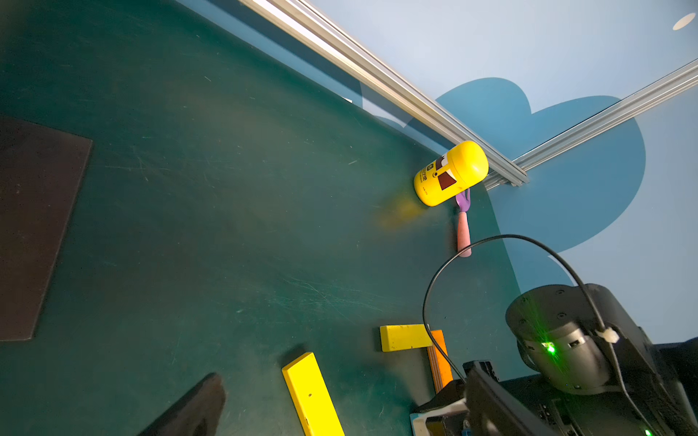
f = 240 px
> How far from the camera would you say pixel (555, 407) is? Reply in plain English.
Roughly 20.9 cm from the viewpoint.
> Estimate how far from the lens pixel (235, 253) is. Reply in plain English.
23.1 cm.
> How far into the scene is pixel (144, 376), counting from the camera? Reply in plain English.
I'd say 16.9 cm.
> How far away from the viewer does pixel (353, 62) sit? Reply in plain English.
Roughly 34.3 cm from the viewpoint.
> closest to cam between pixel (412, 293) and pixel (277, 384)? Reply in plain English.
That would be pixel (277, 384).
